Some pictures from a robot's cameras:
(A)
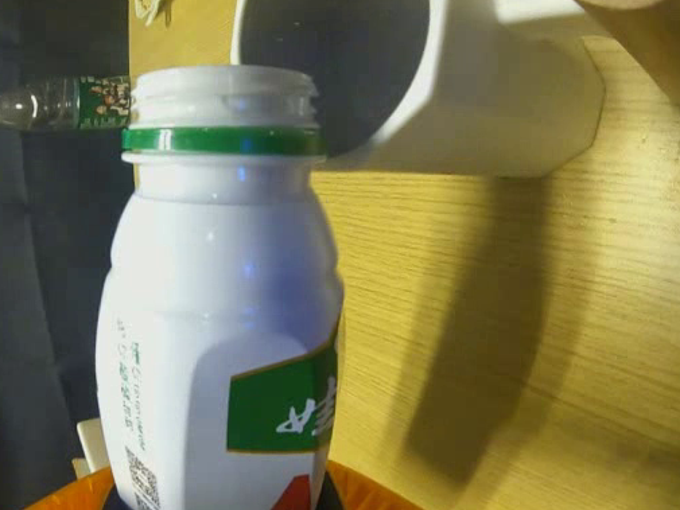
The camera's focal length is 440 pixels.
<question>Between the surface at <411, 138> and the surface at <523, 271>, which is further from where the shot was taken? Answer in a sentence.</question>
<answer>For the surface at <523, 271> versus the surface at <411, 138>, the deeper object is the surface at <523, 271>.</answer>
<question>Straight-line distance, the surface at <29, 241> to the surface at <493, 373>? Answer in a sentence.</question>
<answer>The surface at <493, 373> lies at a distance from the surface at <29, 241> of about 70.2cm.</answer>
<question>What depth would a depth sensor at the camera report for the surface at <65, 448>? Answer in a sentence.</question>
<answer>The estimated depth of the surface at <65, 448> from the camera is 62.1cm.</answer>
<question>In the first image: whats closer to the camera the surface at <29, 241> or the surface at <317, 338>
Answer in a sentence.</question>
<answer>Of the surface at <29, 241> and the surface at <317, 338>, the lower depth value goes to the surface at <317, 338>.</answer>
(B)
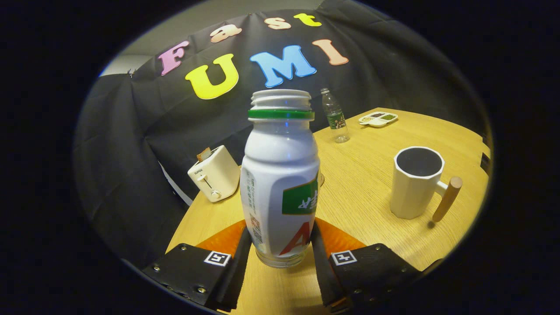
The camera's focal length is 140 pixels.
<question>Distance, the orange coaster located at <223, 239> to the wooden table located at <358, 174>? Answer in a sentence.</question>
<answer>The Euclidean distance from the orange coaster located at <223, 239> to the wooden table located at <358, 174> measures 32.2cm.</answer>
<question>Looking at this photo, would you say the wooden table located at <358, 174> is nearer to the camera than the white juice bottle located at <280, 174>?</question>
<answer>No</answer>
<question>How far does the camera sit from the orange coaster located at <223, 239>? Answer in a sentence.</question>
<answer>The camera is separated from the orange coaster located at <223, 239> by 9.2cm.</answer>
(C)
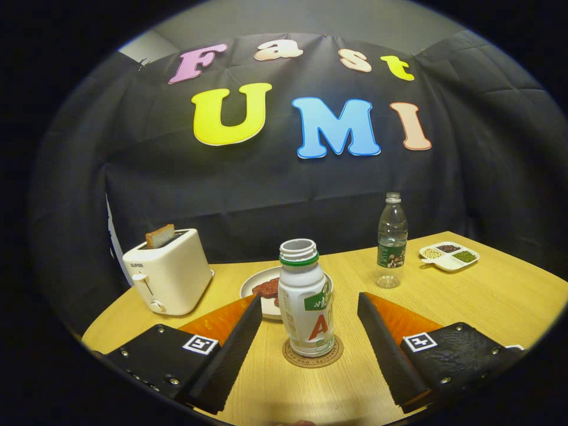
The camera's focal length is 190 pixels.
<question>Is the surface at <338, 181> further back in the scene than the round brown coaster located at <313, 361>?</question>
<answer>Yes</answer>
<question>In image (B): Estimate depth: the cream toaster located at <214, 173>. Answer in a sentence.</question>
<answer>The camera sees the cream toaster located at <214, 173> at a depth of 39.8cm.</answer>
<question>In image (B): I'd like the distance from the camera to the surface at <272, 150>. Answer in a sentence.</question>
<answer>The distance from the camera to the surface at <272, 150> is 7.3cm.</answer>
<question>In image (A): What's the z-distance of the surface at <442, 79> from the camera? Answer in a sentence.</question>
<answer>The surface at <442, 79> sits 8.0cm from the camera.</answer>
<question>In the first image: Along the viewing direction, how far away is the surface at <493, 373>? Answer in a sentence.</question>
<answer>In camera coordinates, the surface at <493, 373> has a depth of 20.8cm.</answer>
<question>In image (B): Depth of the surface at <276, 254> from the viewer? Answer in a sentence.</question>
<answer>The photo places the surface at <276, 254> at a depth of 10.2cm.</answer>
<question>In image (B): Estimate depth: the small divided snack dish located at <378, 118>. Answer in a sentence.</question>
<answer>The z-distance from the camera to the small divided snack dish located at <378, 118> is 54.0cm.</answer>
